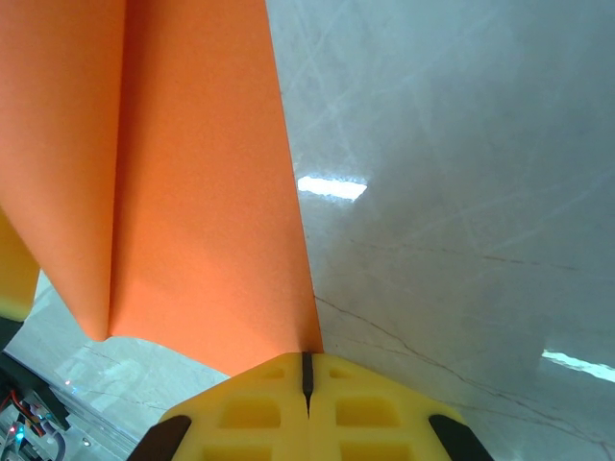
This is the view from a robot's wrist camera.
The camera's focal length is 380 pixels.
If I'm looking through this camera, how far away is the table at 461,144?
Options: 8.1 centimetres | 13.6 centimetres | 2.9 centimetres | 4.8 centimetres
4.8 centimetres
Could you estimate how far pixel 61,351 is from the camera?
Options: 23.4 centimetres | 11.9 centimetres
23.4 centimetres
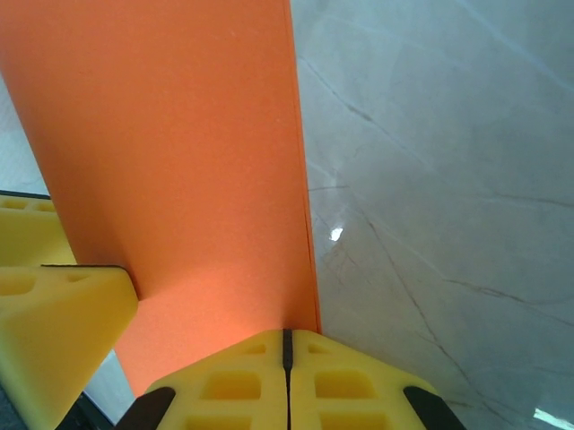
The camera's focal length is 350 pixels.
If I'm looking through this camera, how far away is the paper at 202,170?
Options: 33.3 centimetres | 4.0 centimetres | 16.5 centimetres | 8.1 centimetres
8.1 centimetres
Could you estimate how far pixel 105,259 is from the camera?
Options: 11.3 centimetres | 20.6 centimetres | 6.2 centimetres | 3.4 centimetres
11.3 centimetres
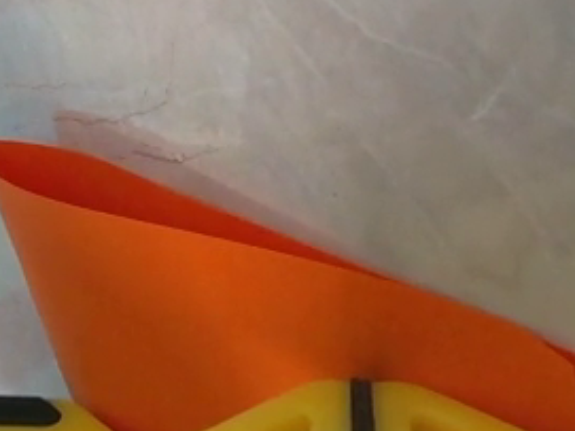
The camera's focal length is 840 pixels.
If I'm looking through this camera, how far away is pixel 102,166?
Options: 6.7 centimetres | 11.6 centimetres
11.6 centimetres
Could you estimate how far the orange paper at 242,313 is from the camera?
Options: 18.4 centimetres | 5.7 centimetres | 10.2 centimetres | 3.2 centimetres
10.2 centimetres
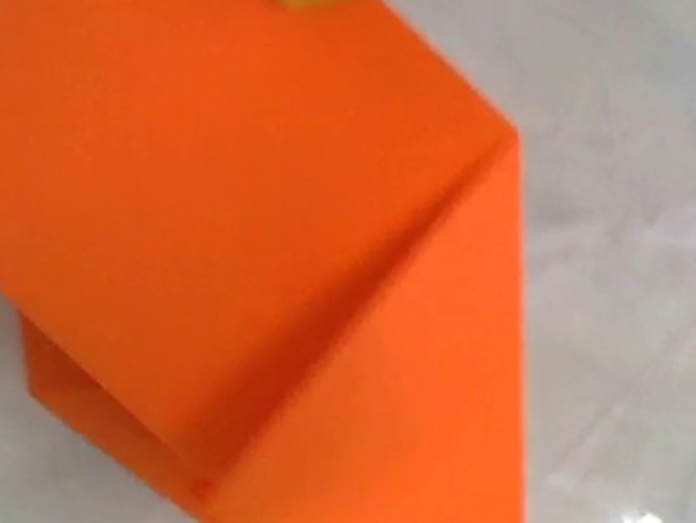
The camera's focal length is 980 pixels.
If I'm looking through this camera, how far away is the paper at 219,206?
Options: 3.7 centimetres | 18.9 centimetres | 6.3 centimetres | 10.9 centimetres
18.9 centimetres
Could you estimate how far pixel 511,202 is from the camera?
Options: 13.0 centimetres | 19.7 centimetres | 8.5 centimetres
19.7 centimetres
